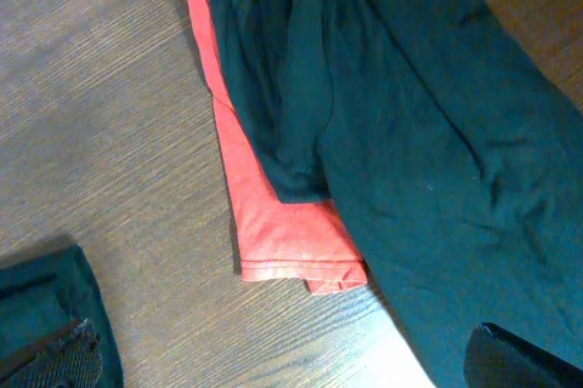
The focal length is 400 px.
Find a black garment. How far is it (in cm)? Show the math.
Pixel: (443, 163)
Edge pixels: (365, 260), (565, 96)
Apparent span = sqrt((565 - 365)^2 + (260 - 96)^2) = 259 px
Actual span: about 20.1 cm
Distance from the camera = focal length * actual span / apparent span = 400 * 20.1 / 259 = 31.0 cm
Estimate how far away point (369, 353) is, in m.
0.305
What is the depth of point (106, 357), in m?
0.290
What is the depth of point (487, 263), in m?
0.295
